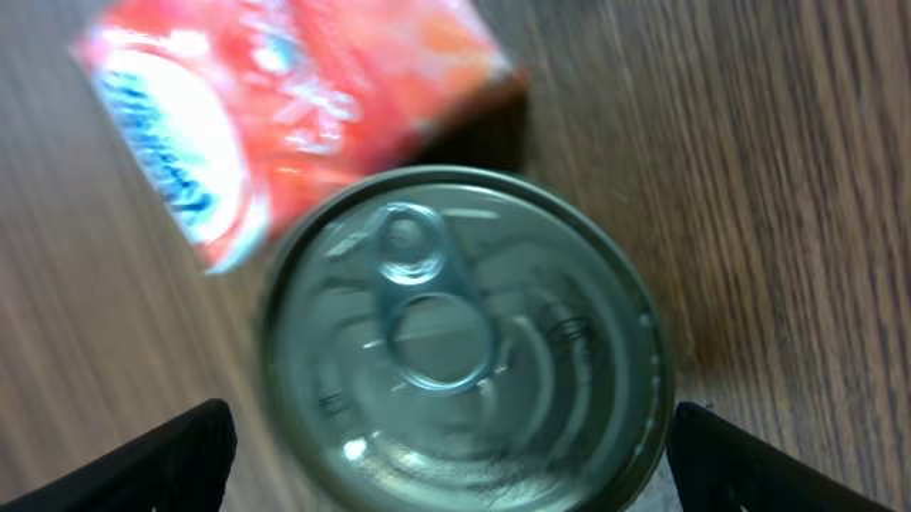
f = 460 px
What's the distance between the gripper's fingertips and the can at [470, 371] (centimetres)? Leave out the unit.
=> 1.8
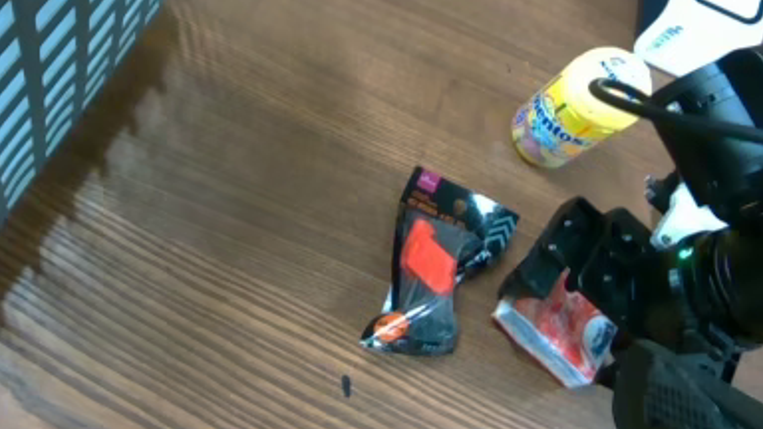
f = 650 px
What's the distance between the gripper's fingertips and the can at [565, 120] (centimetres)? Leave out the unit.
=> 40.6
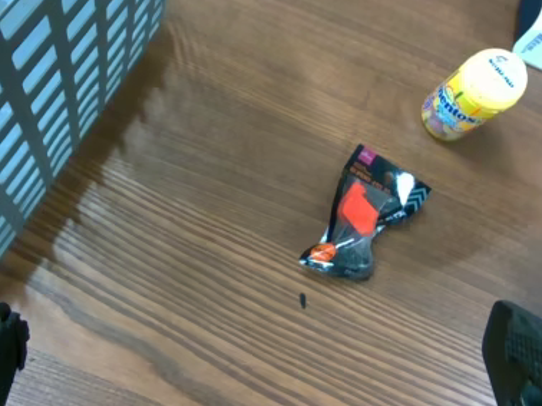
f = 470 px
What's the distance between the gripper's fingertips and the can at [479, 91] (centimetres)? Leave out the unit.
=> 39.5
